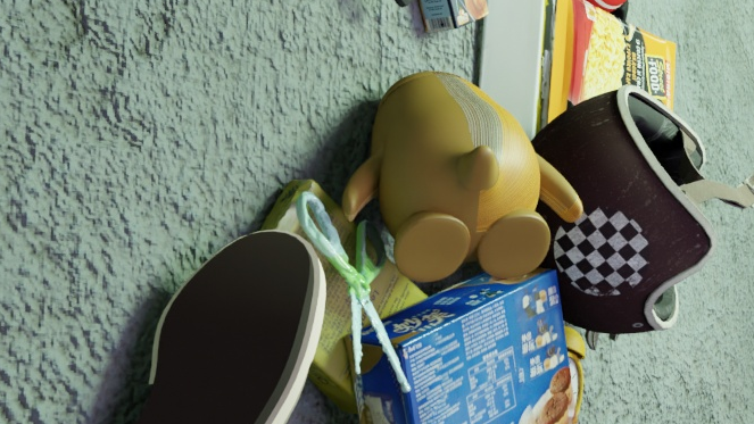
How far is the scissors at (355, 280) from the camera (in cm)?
79.0
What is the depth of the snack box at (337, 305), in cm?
85.4
